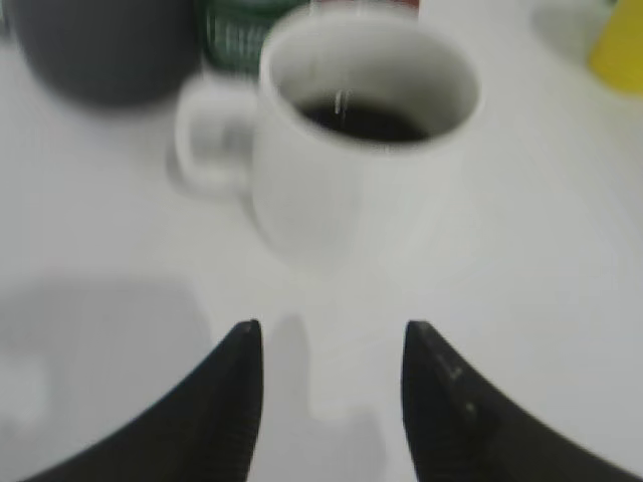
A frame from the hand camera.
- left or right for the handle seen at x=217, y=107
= left
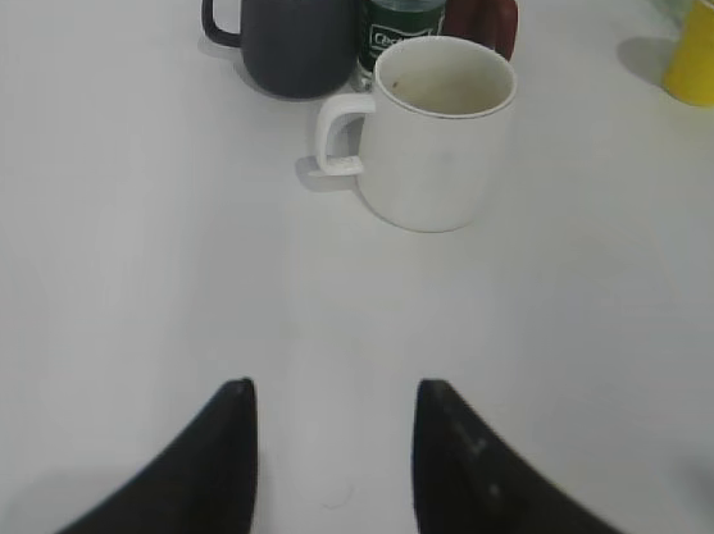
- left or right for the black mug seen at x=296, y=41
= left
